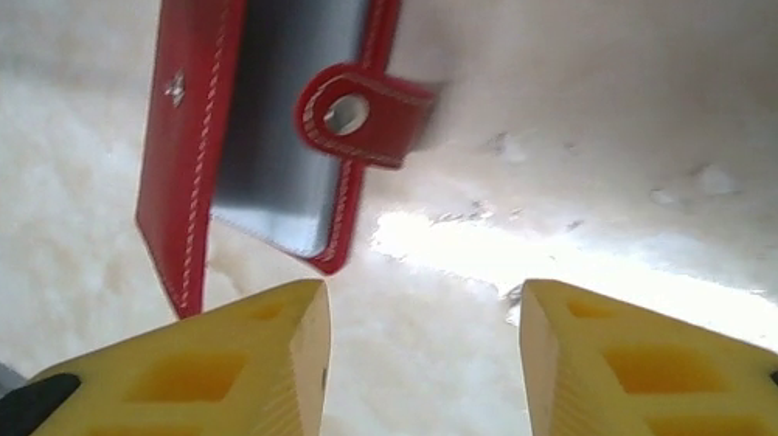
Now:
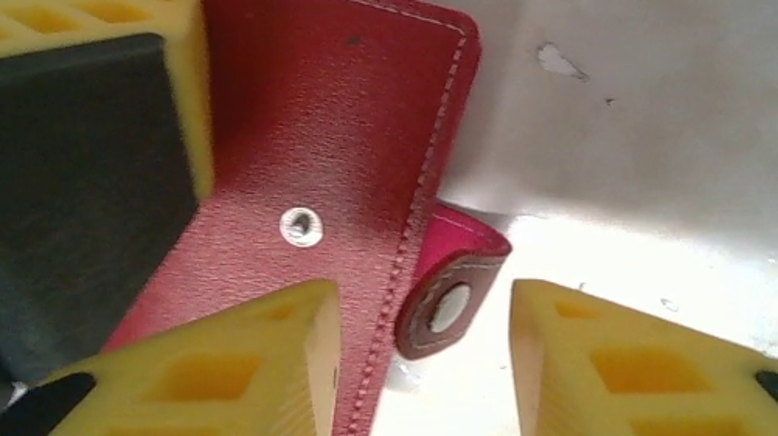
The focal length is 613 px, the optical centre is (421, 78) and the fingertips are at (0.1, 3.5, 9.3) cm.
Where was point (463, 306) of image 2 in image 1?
[366, 115]
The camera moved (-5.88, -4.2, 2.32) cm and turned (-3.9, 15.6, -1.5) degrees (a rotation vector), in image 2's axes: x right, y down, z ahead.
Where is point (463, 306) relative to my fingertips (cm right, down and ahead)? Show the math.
Same point in image 1: (366, 115)
Lens distortion: small
Without the rotation = (366, 115) rotated by (3.9, -15.6, 1.5) degrees = (189, 70)
Parallax in x = 189 - 463 = -274 px
Pixels from centre = 189 - 421 = -232 px
Depth = (focal length × move right - pixels from centre × move ahead) / parallax = (613 × (-5.88) - (-232) × 2.32) / (-274) = (-3604.44 - (-538.24)) / (-274) = -3066.2 / (-274) = 11.2 cm
Right of the camera = (x - centre x) × depth / focal length = (463 - 421) × 11.2 / 613 = 0.8 cm
Down from the camera = (y - centre y) × depth / focal length = (306 - 78) × 11.2 / 613 = 4.2 cm
From the fingertips = (right, down, depth) - fingertips = (0.8, 4.2, 11.2) - (0.1, 3.5, 9.3) = (0.7, 0.7, 1.9) cm
Between the fingers? maybe
